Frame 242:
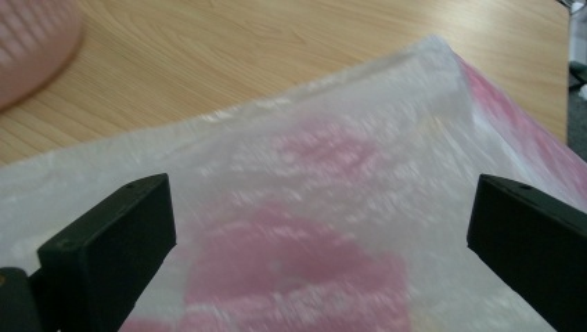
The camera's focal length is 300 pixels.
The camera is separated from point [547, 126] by 23.7 centimetres.
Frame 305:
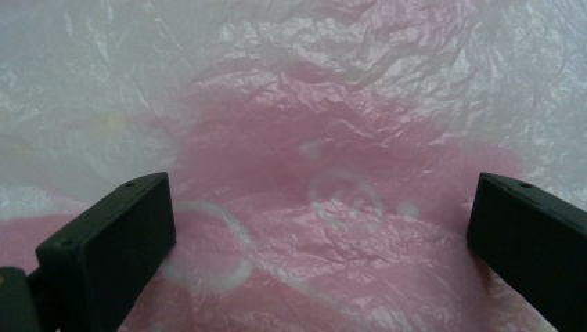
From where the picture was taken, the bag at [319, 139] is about 11.4 centimetres away.
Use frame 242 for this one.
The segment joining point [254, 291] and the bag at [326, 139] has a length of 11.2 centimetres.
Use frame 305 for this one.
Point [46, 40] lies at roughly 13.8 centimetres from the camera.
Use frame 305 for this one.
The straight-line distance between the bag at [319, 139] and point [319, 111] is 1.3 centimetres.
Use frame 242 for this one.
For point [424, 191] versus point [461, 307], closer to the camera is point [461, 307].
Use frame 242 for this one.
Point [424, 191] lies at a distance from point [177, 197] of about 16.0 centimetres.
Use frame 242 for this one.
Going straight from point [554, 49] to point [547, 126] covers 11.0 centimetres.
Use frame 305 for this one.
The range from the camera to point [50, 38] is 13.9 centimetres.
